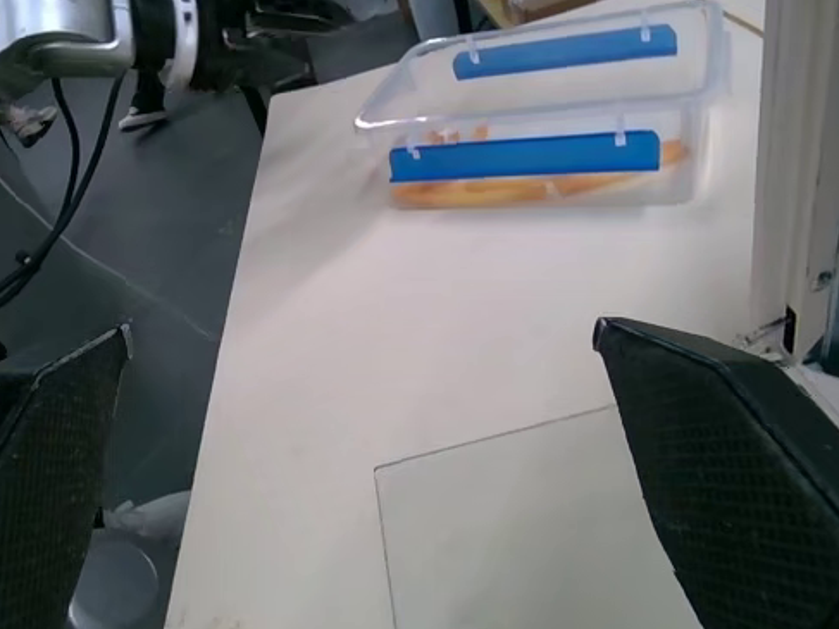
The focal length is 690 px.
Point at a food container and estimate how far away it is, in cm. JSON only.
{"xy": [581, 112], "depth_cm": 34.4}
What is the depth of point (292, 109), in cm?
62.5
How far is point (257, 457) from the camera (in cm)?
30.1
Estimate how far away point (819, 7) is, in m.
0.161
